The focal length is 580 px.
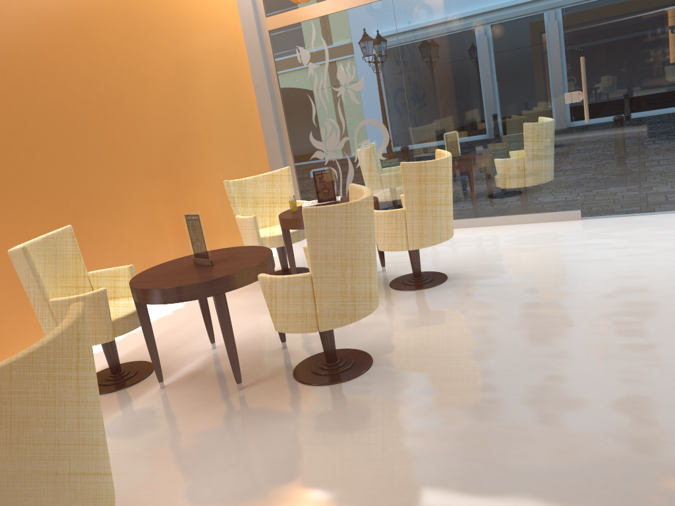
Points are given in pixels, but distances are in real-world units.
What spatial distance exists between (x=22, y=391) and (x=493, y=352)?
2.46m

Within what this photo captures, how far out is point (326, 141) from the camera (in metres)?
6.84

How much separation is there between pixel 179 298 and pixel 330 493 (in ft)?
4.59

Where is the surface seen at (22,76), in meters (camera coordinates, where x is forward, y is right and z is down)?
(4.36, -2.35, -1.32)

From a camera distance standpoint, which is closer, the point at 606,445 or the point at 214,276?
the point at 606,445

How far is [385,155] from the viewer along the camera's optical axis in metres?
6.57

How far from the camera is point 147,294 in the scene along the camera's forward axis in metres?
3.24

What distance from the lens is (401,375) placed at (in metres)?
3.18

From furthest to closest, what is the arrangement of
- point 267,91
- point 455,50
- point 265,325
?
point 267,91 > point 455,50 > point 265,325

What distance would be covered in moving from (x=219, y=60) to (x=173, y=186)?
5.44 feet

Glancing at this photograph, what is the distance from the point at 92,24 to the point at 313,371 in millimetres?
3603

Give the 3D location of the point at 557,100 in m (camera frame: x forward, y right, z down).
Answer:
(5.64, 2.12, -1.47)

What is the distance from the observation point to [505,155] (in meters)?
5.99

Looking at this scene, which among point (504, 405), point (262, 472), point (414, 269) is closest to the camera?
point (262, 472)

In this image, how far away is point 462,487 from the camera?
2.18m

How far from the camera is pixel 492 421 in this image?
8.48ft

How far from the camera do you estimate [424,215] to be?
432 centimetres

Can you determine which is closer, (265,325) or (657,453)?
(657,453)

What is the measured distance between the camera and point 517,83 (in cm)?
575

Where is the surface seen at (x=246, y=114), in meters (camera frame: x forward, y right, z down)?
(6.82, -1.06, -1.62)

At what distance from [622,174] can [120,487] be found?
199 inches

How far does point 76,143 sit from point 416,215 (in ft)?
9.19
